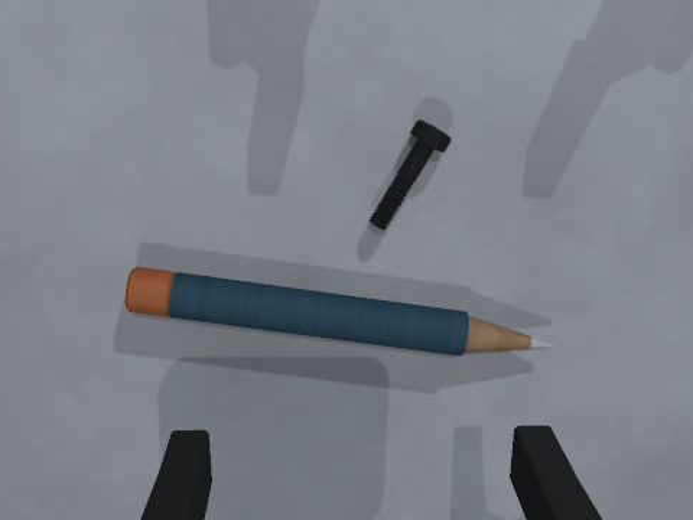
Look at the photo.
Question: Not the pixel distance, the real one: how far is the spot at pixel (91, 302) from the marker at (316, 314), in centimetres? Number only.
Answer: 7.2

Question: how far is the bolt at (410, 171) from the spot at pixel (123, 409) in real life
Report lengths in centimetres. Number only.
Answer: 12.3

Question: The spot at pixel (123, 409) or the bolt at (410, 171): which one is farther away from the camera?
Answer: spot at pixel (123, 409)

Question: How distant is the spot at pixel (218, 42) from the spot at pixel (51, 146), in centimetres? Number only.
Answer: 5.9

